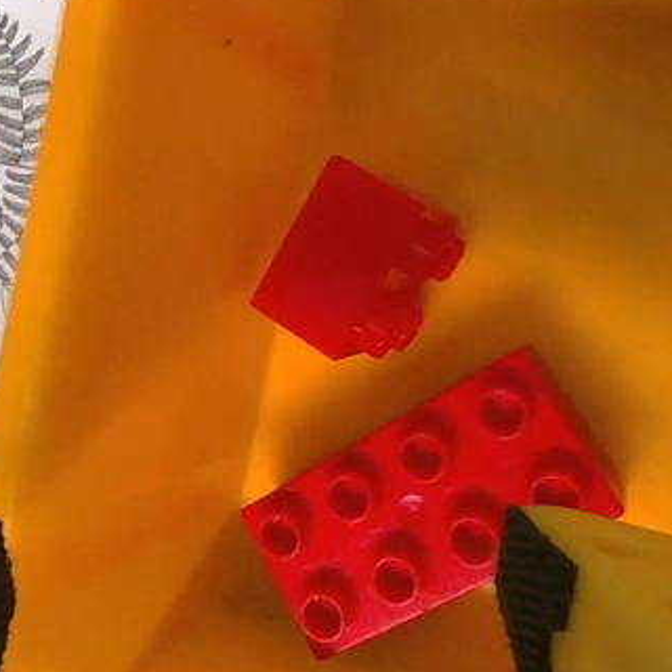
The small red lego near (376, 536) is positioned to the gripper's right.
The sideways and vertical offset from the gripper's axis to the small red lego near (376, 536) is 0.024 m right and 0.044 m down.
